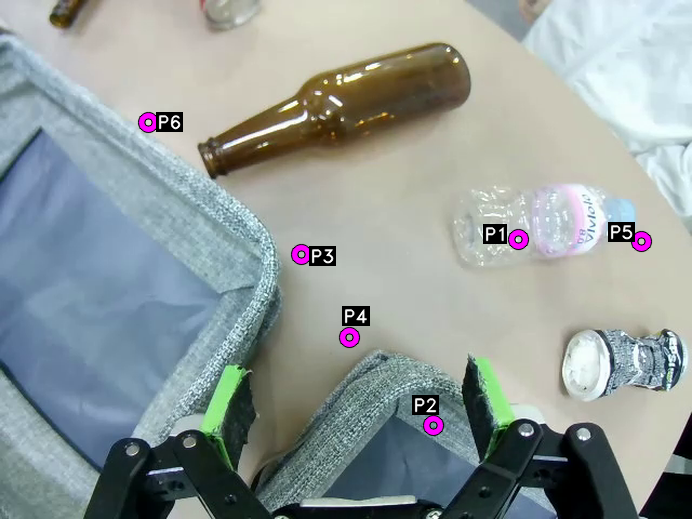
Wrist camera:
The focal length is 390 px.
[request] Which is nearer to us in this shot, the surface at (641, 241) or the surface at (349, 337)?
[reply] Should be the surface at (349, 337).
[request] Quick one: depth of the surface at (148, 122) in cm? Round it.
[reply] 26 cm, roughly.
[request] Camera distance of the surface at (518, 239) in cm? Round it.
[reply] The depth is 29 cm.
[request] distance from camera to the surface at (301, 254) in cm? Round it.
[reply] Around 26 cm.
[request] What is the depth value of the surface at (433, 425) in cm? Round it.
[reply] Estimated at 25 cm.
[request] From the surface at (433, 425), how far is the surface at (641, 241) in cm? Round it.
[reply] Approximately 29 cm.
